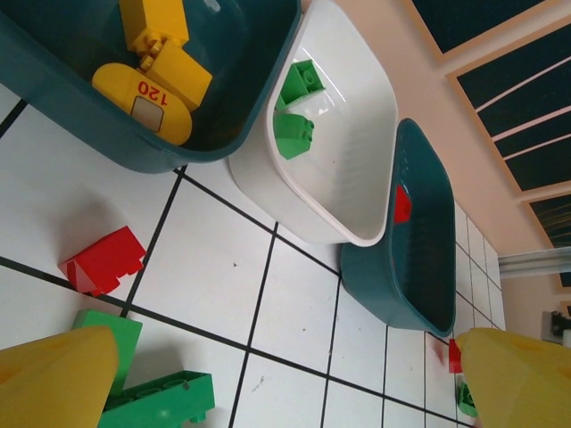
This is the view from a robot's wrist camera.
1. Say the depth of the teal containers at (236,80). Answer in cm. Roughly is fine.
30 cm
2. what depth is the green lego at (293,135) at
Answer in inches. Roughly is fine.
13 in
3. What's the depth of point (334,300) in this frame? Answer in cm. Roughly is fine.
36 cm
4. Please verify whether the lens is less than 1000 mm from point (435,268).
Yes
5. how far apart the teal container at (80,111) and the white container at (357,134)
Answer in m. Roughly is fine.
0.33 m
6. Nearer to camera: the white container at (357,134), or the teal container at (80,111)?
The teal container
